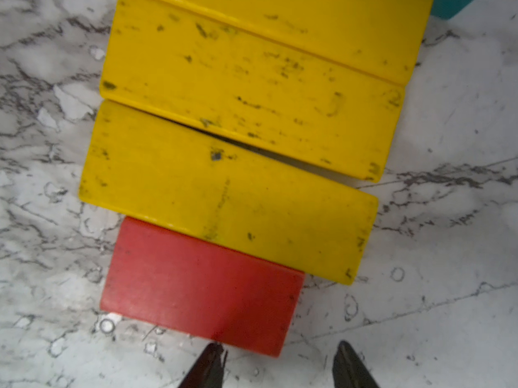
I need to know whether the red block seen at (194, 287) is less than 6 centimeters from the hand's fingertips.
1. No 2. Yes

2

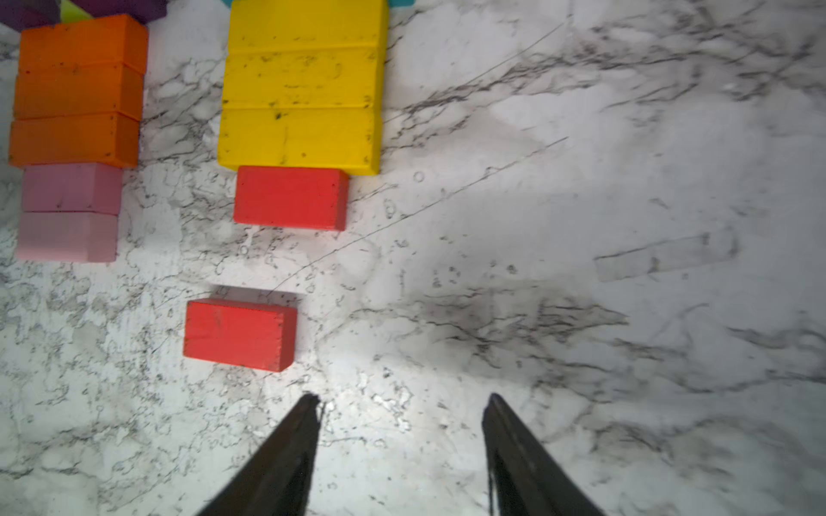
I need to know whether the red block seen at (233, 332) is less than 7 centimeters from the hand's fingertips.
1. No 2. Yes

1

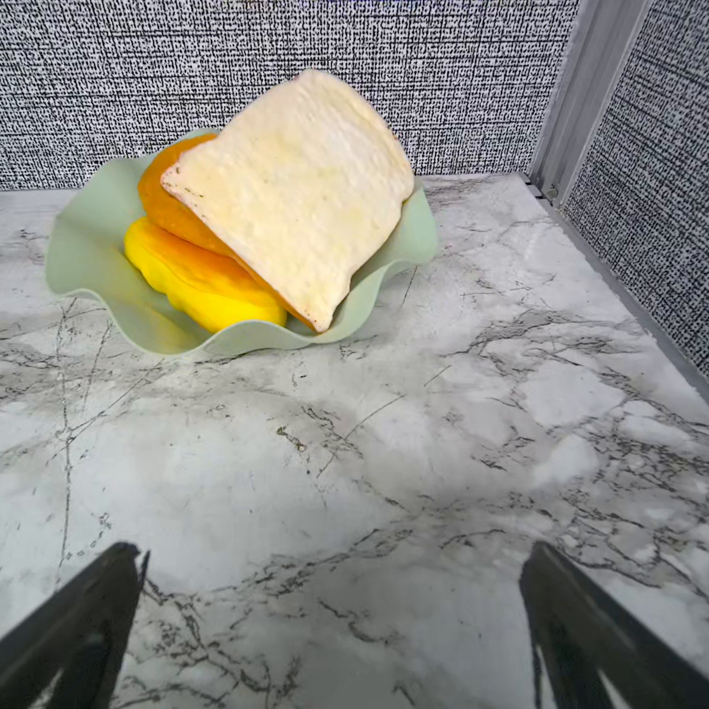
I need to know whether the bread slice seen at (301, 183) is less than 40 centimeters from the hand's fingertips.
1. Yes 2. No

1

